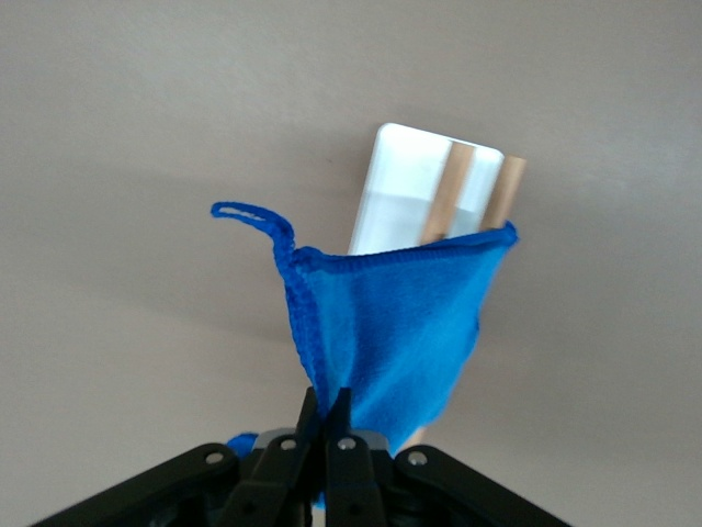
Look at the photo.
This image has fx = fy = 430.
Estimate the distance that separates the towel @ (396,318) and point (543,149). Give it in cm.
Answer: 23.7
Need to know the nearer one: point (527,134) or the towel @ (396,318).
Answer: towel @ (396,318)
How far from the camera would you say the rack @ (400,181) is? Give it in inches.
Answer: 14.0
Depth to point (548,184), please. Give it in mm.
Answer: 367
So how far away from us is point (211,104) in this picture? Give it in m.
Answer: 0.342
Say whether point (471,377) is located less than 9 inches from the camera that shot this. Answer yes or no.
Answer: No
